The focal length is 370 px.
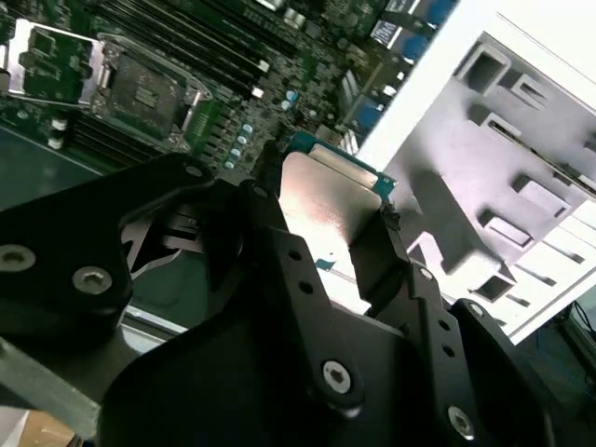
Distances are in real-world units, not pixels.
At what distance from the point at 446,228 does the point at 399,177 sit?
9.4cm

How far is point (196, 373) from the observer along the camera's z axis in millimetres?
60

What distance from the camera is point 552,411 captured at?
0.081 meters

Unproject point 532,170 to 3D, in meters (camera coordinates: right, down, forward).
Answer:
(0.232, -0.050, 0.360)

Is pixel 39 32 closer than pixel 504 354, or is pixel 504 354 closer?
pixel 504 354

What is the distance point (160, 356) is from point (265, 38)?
0.294 meters

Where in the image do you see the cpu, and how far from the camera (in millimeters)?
[326, 206], 147 millimeters

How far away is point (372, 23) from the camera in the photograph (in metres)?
0.292

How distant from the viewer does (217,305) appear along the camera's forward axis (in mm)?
98

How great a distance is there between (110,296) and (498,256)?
1.439 ft

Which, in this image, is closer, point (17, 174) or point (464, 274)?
point (464, 274)

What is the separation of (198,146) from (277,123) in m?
0.079

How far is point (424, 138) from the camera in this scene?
13.77 inches

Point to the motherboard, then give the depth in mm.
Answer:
[280, 56], 306 mm

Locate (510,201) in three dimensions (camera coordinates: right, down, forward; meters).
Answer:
(0.221, -0.021, 0.378)

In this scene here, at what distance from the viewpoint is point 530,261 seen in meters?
0.423

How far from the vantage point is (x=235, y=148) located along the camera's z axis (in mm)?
343

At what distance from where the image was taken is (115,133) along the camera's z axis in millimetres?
347

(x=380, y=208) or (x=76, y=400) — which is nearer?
(x=76, y=400)
